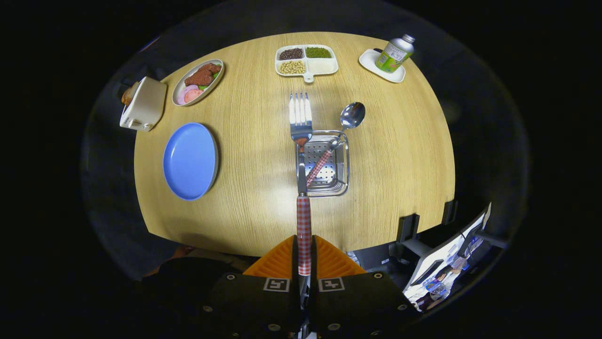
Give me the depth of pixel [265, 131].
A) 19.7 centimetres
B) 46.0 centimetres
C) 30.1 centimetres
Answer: C
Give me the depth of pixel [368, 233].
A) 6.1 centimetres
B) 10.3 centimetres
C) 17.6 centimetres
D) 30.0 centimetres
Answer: D
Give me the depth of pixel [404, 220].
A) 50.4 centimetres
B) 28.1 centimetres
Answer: B
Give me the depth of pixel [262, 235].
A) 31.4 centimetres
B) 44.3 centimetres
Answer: A
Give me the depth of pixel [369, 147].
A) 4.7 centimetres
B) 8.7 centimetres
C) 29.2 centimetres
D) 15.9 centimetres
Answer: C
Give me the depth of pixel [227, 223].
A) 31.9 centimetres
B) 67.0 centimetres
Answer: A
